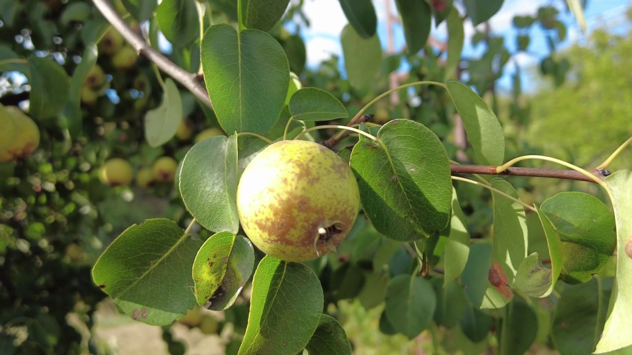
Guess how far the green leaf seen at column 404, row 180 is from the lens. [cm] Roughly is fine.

About 21 cm.

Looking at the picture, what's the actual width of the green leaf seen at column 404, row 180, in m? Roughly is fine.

About 0.03 m.

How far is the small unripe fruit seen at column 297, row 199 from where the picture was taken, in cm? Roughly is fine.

About 19 cm.

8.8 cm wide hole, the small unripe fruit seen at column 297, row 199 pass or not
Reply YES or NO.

YES.

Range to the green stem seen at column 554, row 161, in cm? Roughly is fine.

About 23 cm.

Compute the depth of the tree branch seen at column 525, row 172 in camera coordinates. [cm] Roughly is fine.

About 22 cm.

